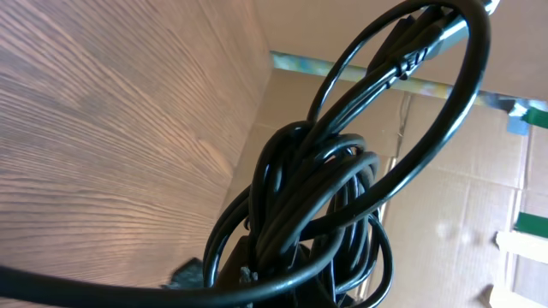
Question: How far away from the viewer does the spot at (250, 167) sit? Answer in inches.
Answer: 34.1 inches

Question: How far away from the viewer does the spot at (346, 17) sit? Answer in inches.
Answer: 26.1 inches

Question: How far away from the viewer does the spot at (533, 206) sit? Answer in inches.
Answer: 26.3 inches

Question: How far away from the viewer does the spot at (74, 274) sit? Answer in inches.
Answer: 15.9 inches

